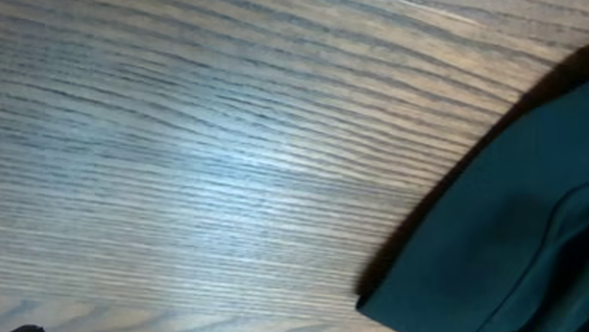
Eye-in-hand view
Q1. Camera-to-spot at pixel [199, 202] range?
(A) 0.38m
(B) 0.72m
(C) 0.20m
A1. (C) 0.20m

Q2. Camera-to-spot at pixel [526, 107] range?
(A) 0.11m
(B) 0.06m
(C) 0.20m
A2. (C) 0.20m

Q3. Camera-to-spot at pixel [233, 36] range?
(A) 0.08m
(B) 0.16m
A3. (B) 0.16m

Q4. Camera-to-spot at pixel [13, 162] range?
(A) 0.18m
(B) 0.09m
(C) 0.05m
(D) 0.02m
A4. (A) 0.18m

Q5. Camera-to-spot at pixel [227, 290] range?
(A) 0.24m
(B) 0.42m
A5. (A) 0.24m

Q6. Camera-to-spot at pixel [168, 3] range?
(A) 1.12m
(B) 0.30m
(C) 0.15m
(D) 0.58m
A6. (C) 0.15m

